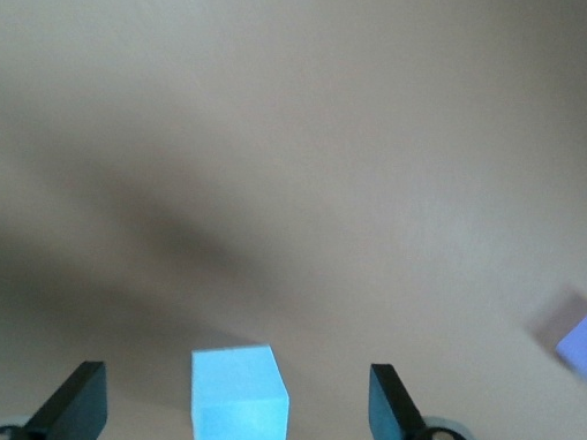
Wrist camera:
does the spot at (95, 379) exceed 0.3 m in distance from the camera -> No.
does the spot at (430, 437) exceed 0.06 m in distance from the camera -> Yes.
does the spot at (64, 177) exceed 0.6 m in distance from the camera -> No.
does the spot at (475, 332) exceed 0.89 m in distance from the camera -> No.
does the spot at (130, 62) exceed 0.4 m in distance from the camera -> No.
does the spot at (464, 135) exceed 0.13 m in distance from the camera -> Yes.
